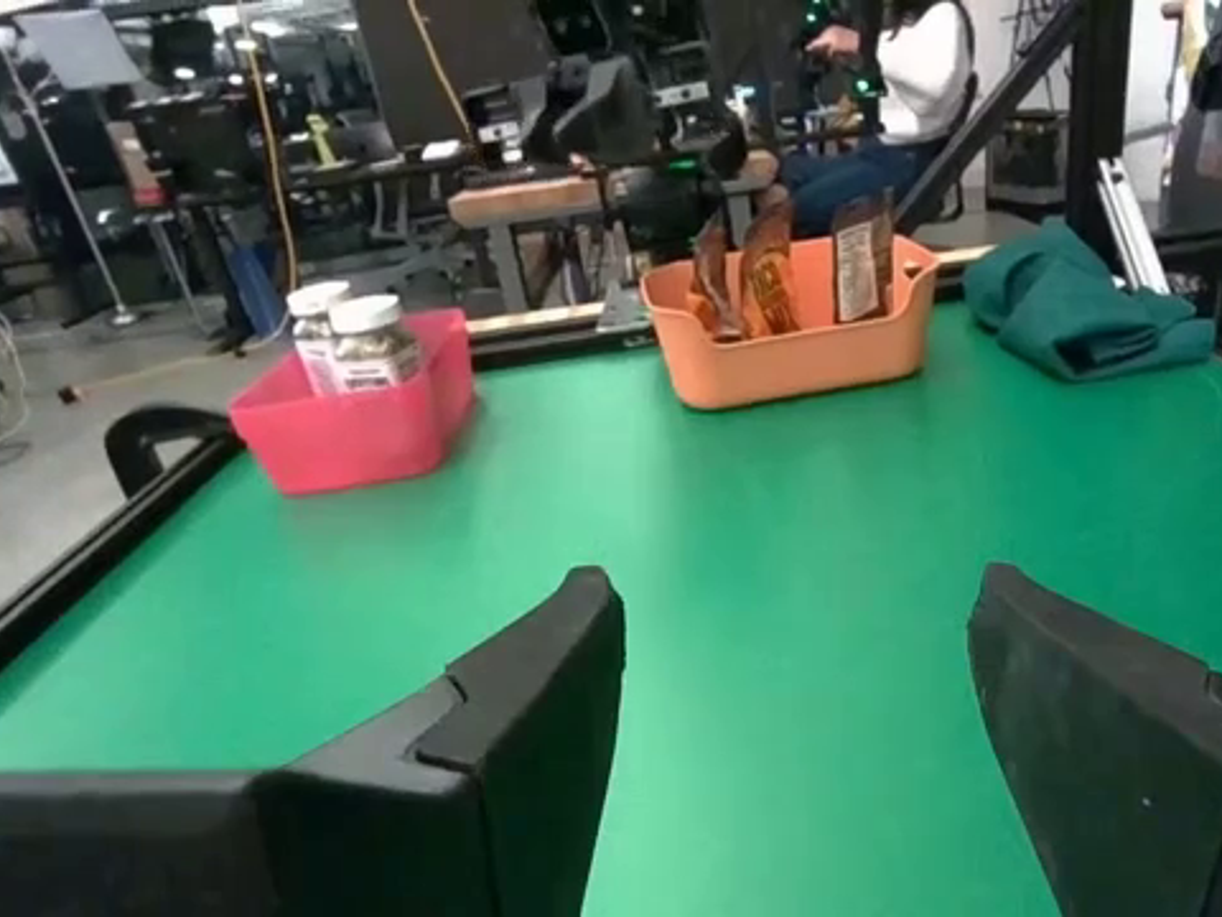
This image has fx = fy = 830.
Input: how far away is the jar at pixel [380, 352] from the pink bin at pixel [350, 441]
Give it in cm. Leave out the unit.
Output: 6.3
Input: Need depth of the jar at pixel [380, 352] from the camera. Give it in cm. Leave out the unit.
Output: 54.9
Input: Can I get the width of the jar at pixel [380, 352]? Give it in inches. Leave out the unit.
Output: 2.0
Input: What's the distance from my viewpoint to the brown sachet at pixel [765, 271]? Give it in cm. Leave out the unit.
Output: 58.0
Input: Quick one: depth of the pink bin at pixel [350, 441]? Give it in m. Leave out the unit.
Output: 0.542
